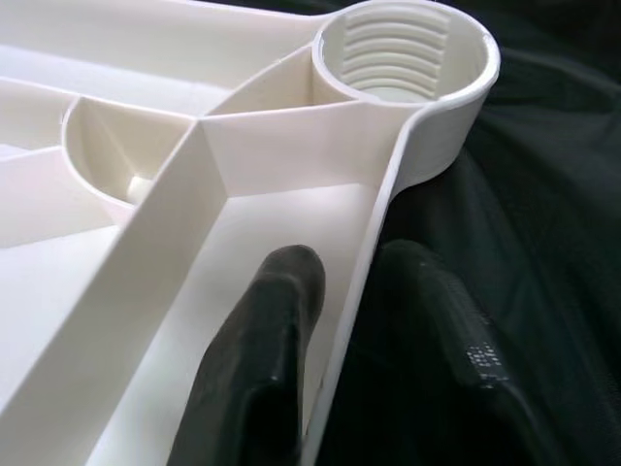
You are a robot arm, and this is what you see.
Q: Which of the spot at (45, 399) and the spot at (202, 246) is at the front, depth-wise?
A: the spot at (45, 399)
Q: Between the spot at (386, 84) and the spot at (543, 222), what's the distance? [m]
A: 0.073 meters
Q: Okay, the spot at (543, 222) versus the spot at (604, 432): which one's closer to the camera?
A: the spot at (604, 432)
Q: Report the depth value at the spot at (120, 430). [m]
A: 0.106 meters
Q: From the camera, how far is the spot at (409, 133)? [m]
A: 0.112 meters
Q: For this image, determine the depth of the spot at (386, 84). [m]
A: 0.146 meters
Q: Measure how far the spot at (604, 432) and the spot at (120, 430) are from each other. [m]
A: 0.121 meters
